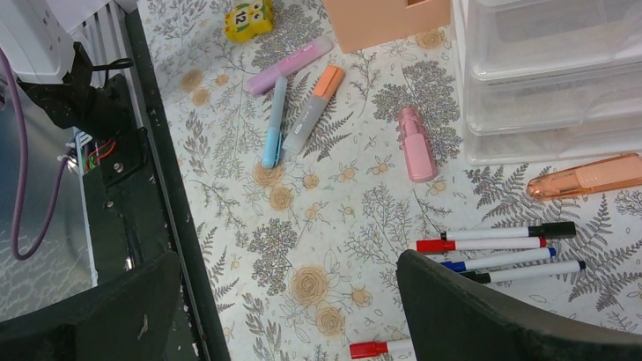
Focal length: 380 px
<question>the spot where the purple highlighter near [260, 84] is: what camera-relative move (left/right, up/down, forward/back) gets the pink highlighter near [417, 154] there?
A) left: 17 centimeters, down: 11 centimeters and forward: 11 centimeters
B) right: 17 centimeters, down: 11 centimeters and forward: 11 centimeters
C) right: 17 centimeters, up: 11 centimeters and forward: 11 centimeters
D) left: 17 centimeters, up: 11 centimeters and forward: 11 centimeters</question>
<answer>D</answer>
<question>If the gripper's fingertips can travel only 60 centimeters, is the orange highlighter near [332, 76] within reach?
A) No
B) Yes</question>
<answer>B</answer>
